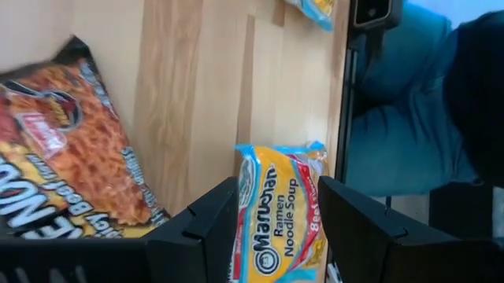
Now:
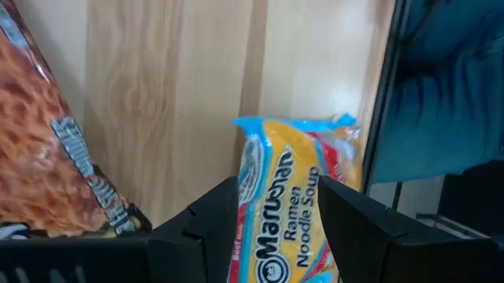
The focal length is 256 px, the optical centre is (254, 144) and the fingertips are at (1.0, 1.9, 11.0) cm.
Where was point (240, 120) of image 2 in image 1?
[237, 146]
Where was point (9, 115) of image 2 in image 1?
[100, 145]
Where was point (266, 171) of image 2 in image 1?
[257, 182]
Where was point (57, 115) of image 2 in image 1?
[124, 145]
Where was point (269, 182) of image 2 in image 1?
[260, 191]
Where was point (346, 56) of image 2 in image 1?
[312, 99]
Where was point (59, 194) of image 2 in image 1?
[125, 196]
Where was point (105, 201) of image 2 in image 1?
[150, 203]
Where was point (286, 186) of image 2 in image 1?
[273, 195]
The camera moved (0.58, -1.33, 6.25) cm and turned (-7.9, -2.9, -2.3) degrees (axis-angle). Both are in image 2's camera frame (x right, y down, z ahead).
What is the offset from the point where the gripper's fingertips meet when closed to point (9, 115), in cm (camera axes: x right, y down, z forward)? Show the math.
Same point in image 1: (100, 145)
Lens distortion: small
Without the rotation = (100, 145) rotated by (7.9, 2.9, 2.3) degrees = (116, 104)
Disparity in x = 116 - 9 = 107 px
Pixels from centre = 116 - 254 = -138 px
Depth = (focal length · move right - pixels from centre · move ahead) / disparity = (256 · 0.58 - (-138) · 6.25) / 107 = (148.48 - (-862.5)) / 107 = 1010.98 / 107 = 9.4 cm
Right of the camera ≈ -9.2 cm
Down from the camera ≈ -1.1 cm
Offset = (right, down, depth) - fingertips = (-9.2, -1.1, 9.4) - (1.0, 1.9, 11.0) = (-10.2, -3.0, -1.6) cm
Is that point where the fingertips would close? no
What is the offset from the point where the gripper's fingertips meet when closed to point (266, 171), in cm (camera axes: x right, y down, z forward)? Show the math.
Same point in image 1: (257, 182)
Lens distortion: small
Without the rotation = (257, 182) rotated by (7.9, 2.9, 2.3) degrees = (269, 147)
Disparity in y = 147 - 171 = -24 px
Pixels from centre = 147 - 144 = 3 px
Depth = (focal length · move down - pixels from centre · move ahead) / disparity = (256 · (-1.33) - 3 · 6.25) / (-24) = (-340.48 - 18.75) / (-24) = -359.23 / (-24) = 15.0 cm
Right of the camera = (x - centre x) · depth / focal length = (266 - 254) · 15.0 / 256 = 0.7 cm
Down from the camera = (y - centre y) · depth / focal length = (171 - 144) · 15.0 / 256 = 1.6 cm
Offset = (right, down, depth) - fingertips = (0.7, 1.6, 15.0) - (1.0, 1.9, 11.0) = (-0.3, -0.3, 4.0) cm
Is that point where the fingertips would close? no
